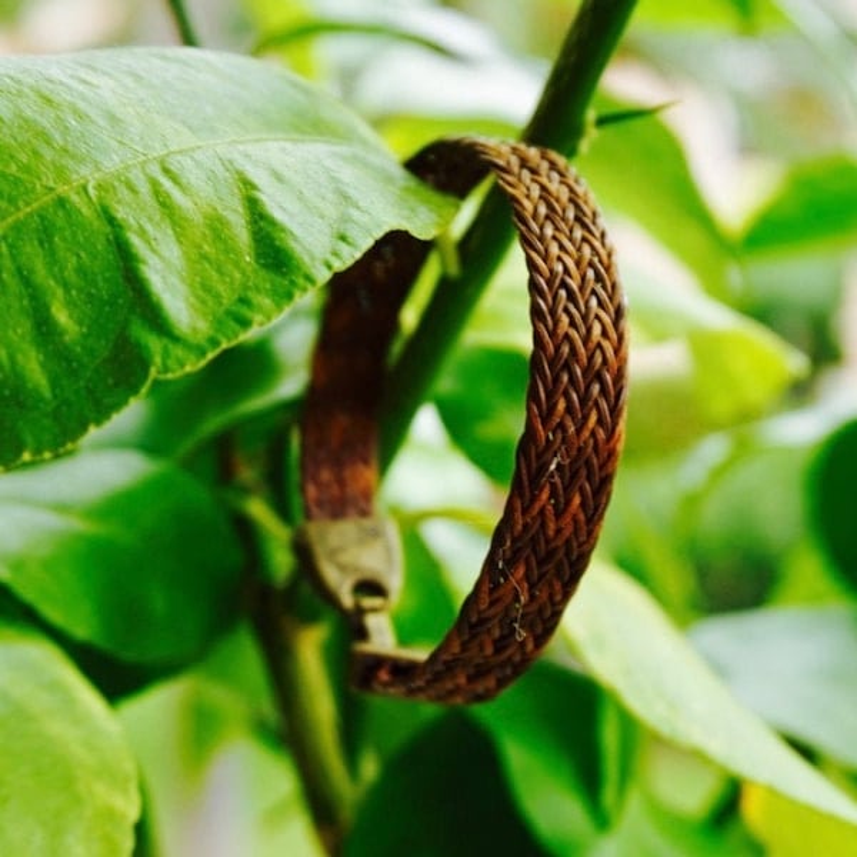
The large green leaf at (562, 754) is more remote from the camera than the spot at pixel (470, 639) by 0.052 m.
The depth of the brown bracelet at (543, 447) is 0.187 m.
From the viewpoint of this photo, the spot at pixel (450, 300) is 0.231 m away.
Seen from the camera, the green stem at (307, 706) lies at a depth of 0.266 m.
